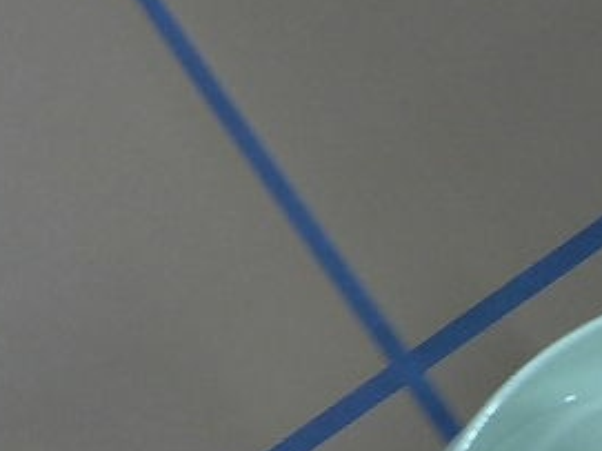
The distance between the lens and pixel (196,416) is 18 inches.
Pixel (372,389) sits 17 inches from the camera.
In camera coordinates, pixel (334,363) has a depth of 17 inches.
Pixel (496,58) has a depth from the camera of 16 inches.
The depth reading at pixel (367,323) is 17 inches.
